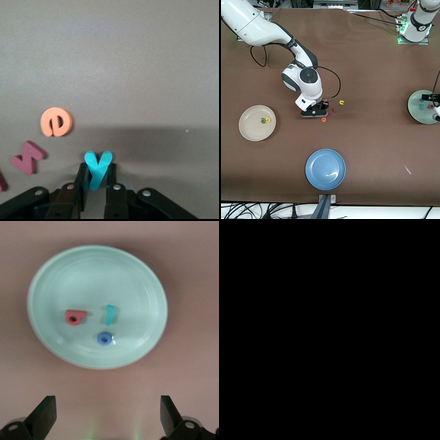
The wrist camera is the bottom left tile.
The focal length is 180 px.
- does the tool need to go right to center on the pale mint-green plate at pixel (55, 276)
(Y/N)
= N.
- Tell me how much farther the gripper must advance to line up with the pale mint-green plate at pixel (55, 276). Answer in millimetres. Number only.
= 85
